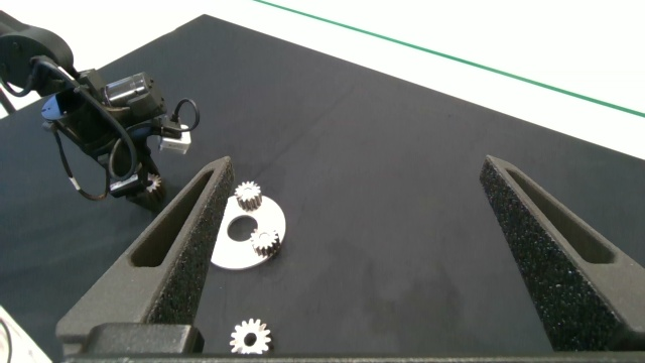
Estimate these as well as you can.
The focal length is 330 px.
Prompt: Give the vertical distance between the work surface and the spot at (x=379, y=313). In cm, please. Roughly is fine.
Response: 0cm.

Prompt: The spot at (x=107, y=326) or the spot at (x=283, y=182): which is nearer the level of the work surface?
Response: The spot at (x=283, y=182).

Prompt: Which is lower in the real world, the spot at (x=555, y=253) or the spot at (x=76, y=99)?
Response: The spot at (x=76, y=99).

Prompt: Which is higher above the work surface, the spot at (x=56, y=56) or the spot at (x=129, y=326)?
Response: The spot at (x=129, y=326).

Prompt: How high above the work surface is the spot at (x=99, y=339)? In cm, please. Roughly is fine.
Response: 40cm.

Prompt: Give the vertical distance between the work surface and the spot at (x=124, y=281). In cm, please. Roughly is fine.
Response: 39cm.

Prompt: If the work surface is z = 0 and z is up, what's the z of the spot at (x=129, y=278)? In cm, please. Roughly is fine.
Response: 39cm.

